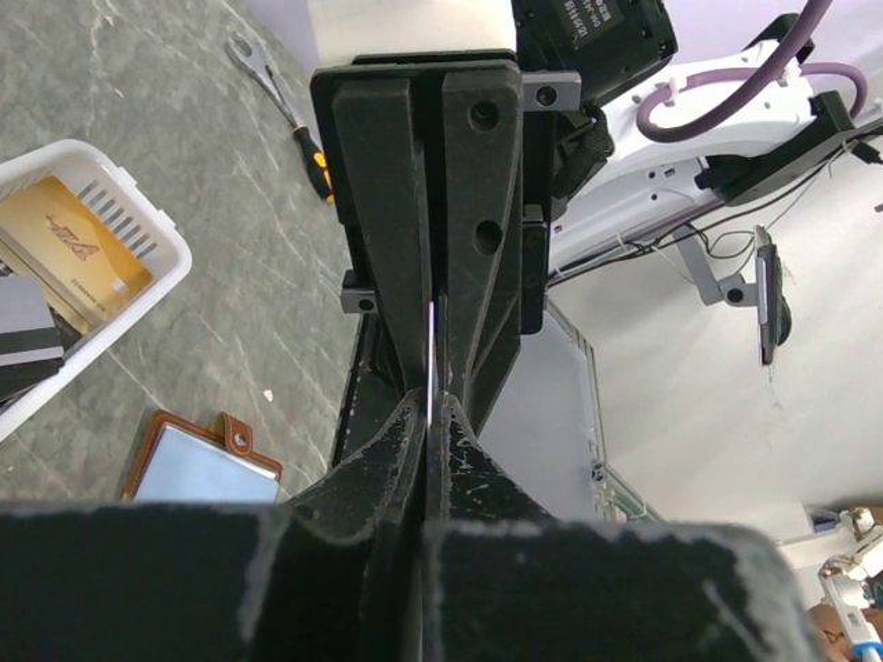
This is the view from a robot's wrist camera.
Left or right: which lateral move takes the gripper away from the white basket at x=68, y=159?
right
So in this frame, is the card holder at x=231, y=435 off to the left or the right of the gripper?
left
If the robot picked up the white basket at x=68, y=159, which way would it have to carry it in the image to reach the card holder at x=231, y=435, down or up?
down
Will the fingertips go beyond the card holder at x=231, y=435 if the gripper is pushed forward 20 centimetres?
Yes
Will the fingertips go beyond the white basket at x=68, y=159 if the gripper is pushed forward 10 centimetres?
No
